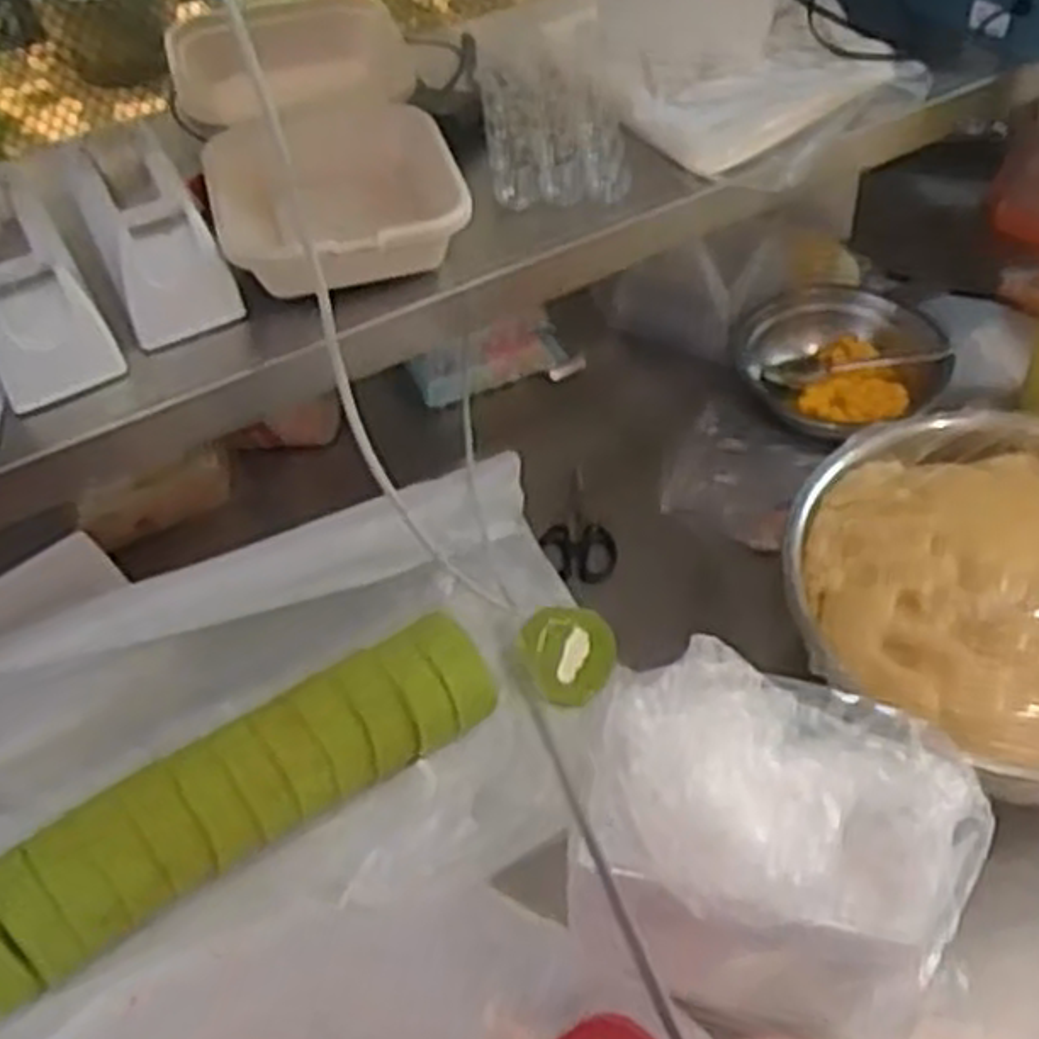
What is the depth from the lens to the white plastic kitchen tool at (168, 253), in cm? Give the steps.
Edges: (109, 134), (197, 339)
Actual size across the line of sight ≈ 12.8 cm
Size in pixels = √((197 − 109)² + (339 − 134)²) = 223 px
Focal length ≈ 1180 px
Distance = focal length × actual size ÷ size in pixels = 1180 × 12.8 ÷ 223 = 67.7 cm
